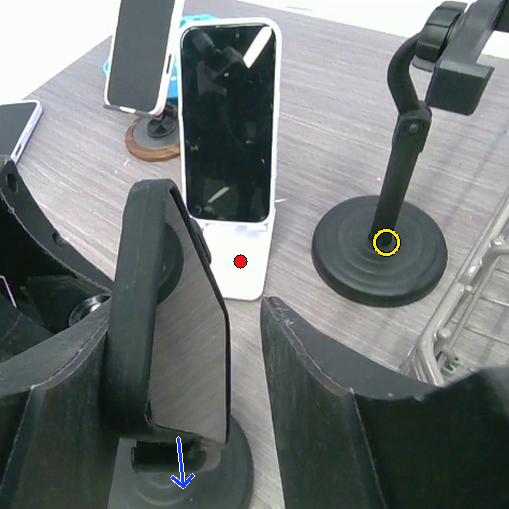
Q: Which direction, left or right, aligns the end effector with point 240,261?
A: Right.
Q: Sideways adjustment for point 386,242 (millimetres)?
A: Right by 153 millimetres.
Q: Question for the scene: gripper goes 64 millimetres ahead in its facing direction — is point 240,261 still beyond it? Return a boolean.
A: True
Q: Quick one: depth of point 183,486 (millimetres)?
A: 281 millimetres.
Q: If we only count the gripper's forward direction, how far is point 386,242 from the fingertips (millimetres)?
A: 152 millimetres.
